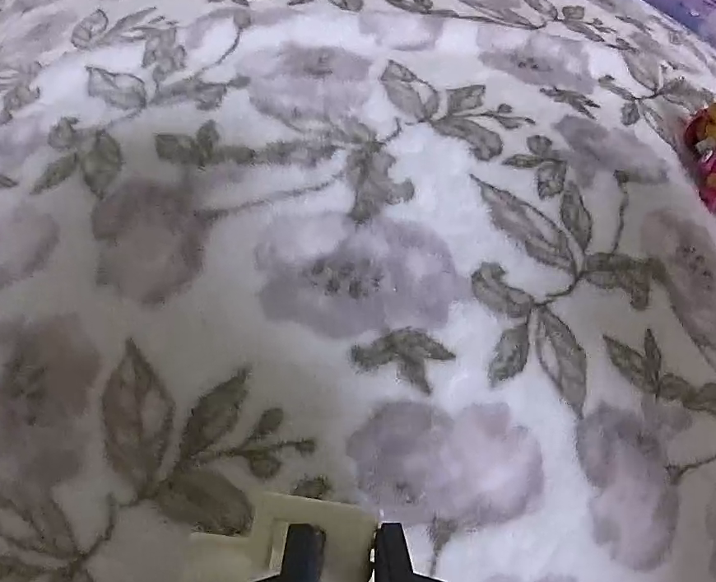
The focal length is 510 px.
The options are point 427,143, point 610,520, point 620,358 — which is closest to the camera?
point 610,520

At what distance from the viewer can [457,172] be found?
8.67 inches

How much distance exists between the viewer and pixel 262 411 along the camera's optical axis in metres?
0.160

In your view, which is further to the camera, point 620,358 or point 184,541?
point 620,358

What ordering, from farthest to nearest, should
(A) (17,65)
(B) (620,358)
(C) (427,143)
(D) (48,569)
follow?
1. (A) (17,65)
2. (C) (427,143)
3. (B) (620,358)
4. (D) (48,569)

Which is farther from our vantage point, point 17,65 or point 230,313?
point 17,65

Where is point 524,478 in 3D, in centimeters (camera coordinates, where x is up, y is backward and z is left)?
(-6.2, -15.8, -5.8)

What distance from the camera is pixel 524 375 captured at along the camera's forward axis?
0.176 metres

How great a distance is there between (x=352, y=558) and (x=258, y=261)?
11.5 cm

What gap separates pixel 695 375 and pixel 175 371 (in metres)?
0.213

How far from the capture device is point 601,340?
7.40 inches

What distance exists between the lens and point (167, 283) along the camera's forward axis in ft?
0.589

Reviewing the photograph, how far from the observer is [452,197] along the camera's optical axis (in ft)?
0.697

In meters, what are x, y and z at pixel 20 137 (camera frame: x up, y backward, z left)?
(0.092, -0.216, 0.172)

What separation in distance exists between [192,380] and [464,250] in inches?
4.49

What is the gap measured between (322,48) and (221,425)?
205mm

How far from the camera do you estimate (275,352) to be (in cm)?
17.1

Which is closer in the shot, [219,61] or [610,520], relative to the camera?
[610,520]

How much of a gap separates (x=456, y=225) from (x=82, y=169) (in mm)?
167

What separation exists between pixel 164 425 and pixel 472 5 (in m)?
0.322

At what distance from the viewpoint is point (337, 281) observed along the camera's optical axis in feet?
0.610

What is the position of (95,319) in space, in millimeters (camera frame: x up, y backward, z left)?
(-7, -170, 97)

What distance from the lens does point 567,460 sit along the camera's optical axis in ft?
0.532
